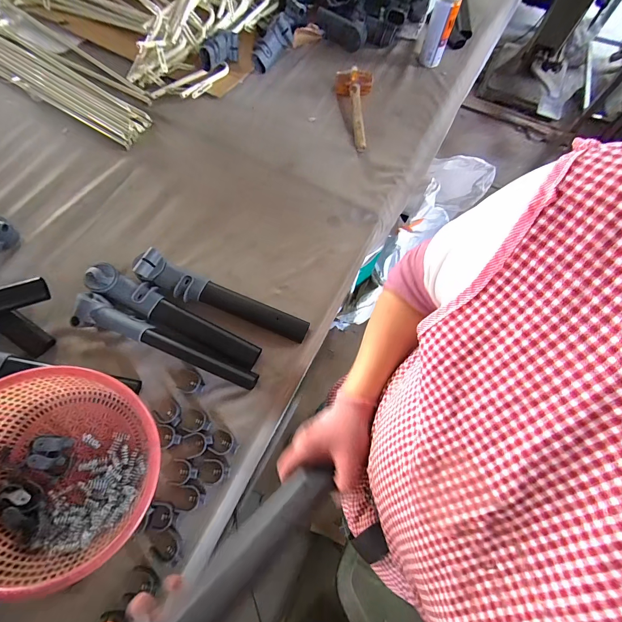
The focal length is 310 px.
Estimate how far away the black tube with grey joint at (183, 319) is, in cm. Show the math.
Edge pixels: (87, 270), (257, 360)
Actual size ~ 38.9 cm
Apparent size = sqrt((257 - 87)**2 + (360 - 270)**2) = 192 px
Depth = focal length * actual size / apparent size = 310 * 38.9 / 192 = 62.8 cm
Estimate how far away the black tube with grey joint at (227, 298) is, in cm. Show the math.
Edge pixels: (135, 259), (303, 340)
Actual size ~ 38.6 cm
Apparent size = sqrt((303 - 135)**2 + (340 - 259)**2) = 187 px
Depth = focal length * actual size / apparent size = 310 * 38.6 / 187 = 64.0 cm
